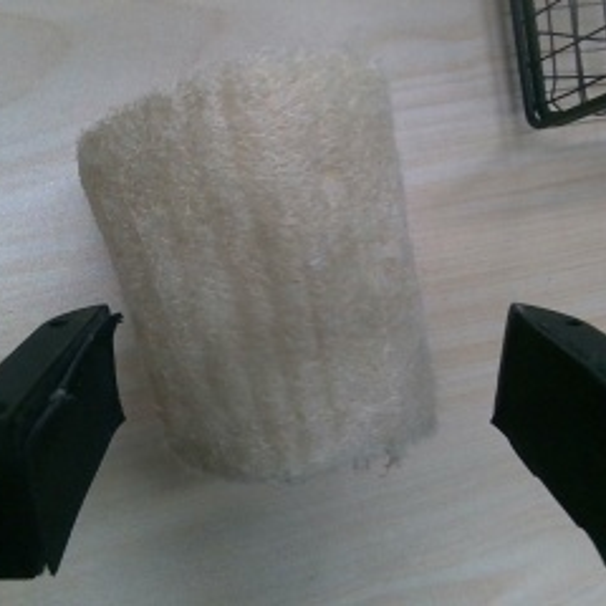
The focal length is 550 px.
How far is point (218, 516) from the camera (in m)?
0.154
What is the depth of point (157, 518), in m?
0.151
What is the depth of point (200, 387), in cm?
10.1
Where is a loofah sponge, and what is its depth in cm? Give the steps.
Location: (241, 167)
Edge pixels: (222, 68), (299, 475)
Apparent span = √((299 − 222)² + (475 − 68)²) = 414 px
True span ≈ 7.2 cm
Depth = focal length × true span / apparent span = 550 × 7.2 / 414 = 9.6 cm
